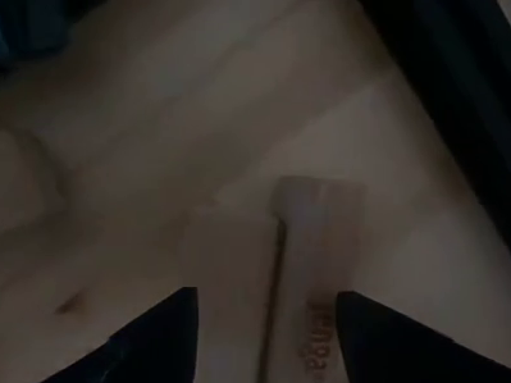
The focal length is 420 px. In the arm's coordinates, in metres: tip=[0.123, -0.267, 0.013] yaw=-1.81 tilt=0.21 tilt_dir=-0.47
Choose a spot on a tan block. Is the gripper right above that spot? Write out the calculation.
Tan block: pixel (313, 314)
Going straight down, the gripper lands at: (270, 297)
Offset right in the image ≈ 0.011 m
Offset up in the image ≈ -0.003 m
Image right, in the arm's axes = (cos(yaw), sin(yaw)) = (cos(-1.81), sin(-1.81)) = (-0.237, -0.972)
Image up, in the arm's axes = (-sin(yaw), cos(yaw)) = (0.972, -0.237)
Move = offset right × image right + offset up × image up = 0.011 × (-0.237, -0.972) + (-0.003) × (0.972, -0.237) = (-0.006, -0.010) m
Target = tip + move = (0.123, -0.267) + (-0.006, -0.010) = (0.117, -0.277) m
Distance to move = √((-0.006)² + (-0.010)²) = 0.012 m
Lined up (within 0.02 m)? 0.012 < 0.02, so yes
